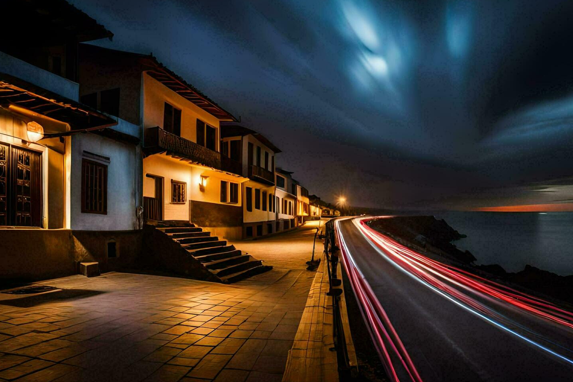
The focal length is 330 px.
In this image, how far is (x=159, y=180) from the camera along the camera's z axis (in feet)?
50.5

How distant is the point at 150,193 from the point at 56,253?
20.0 feet

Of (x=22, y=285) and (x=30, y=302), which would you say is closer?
(x=30, y=302)

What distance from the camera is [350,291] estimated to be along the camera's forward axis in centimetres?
964

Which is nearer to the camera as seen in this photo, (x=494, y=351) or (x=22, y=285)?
(x=494, y=351)

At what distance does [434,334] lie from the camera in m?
6.39

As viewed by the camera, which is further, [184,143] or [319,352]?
[184,143]

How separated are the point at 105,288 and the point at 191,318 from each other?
3680mm

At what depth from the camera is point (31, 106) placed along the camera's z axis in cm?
832

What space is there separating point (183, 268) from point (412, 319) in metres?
6.71

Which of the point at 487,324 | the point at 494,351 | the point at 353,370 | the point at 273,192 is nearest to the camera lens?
the point at 353,370

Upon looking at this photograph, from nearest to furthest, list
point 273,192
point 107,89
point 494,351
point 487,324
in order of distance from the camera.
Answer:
point 494,351
point 487,324
point 107,89
point 273,192

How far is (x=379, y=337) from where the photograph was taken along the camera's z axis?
595 centimetres

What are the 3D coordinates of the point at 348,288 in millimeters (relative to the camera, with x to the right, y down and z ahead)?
(1908, 3019, 10106)

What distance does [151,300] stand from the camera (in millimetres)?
6845

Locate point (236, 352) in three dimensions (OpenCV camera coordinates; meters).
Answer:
(-0.64, 2.09, 4.22)

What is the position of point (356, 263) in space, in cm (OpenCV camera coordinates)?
(348, 358, 1622)

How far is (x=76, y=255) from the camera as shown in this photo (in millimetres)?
9623

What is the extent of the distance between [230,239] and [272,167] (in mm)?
12397

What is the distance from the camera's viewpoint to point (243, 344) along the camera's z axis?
4.51 metres

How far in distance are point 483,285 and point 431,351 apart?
10051 millimetres

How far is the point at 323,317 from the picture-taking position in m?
5.32

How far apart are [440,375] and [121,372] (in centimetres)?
413
